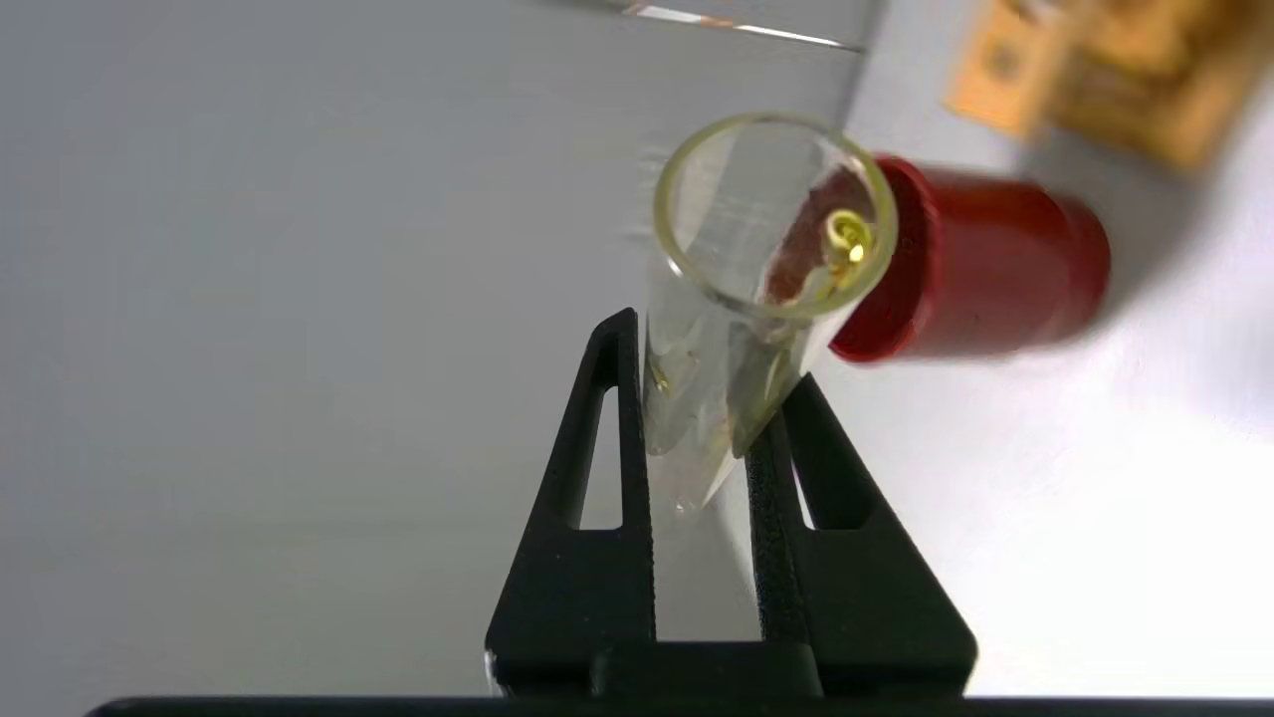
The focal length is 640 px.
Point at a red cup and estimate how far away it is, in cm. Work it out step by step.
Pixel: (988, 290)
Opposite edges: (961, 356), (995, 178)
Size in pixels = √((995 − 961)² + (356 − 178)²) = 181 px
True size ≈ 6.8 cm
Distance = focal length × true size / size in pixels = 640 × 6.8 / 181 = 24.0 cm
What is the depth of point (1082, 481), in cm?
25.7
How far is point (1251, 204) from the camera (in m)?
0.204
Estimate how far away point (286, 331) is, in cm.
41.9
